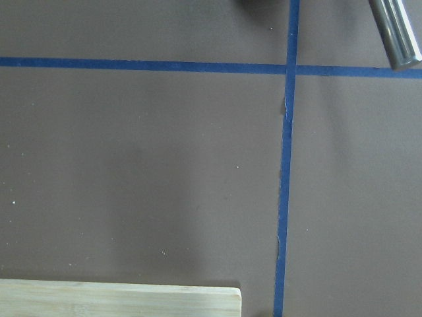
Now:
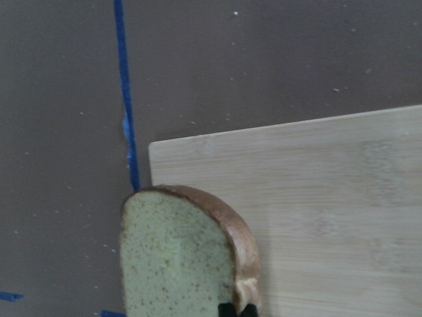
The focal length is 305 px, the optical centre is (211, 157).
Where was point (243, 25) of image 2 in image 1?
[18, 209]
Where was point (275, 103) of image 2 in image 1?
[34, 264]
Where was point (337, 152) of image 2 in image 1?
[60, 307]
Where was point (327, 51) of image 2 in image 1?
[67, 240]
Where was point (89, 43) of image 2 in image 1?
out of view
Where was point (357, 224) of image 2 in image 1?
out of view
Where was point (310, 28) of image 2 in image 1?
[59, 223]
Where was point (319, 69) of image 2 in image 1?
[62, 249]
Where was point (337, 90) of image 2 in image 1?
[70, 264]
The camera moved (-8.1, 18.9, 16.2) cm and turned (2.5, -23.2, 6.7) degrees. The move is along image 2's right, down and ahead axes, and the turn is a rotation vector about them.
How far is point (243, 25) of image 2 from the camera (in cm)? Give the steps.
In image 1: (18, 209)
Lens distortion: small
With the camera's turn undone = (18, 209) rotated by (-2.5, 23.2, -6.7) degrees = (168, 227)
Disparity in y = 227 - 25 = 202 px
Pixels from centre = 227 - 157 = 70 px
Depth = (focal length · move down - pixels from centre · move ahead) / disparity = (305 · 18.9 - 70 · 16.2) / 202 = (5764.5 - 1134) / 202 = 4630.5 / 202 = 22.9 cm
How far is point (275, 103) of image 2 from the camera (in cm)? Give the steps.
In image 1: (34, 264)
Lens distortion: small
With the camera's turn undone = (34, 264) rotated by (-2.5, 23.2, -6.7) degrees = (185, 276)
Disparity in y = 276 - 103 = 173 px
Pixels from centre = 276 - 157 = 119 px
Depth = (focal length · move down - pixels from centre · move ahead) / disparity = (305 · 18.9 - 119 · 16.2) / 173 = (5764.5 - 1927.8) / 173 = 3836.7 / 173 = 22.2 cm
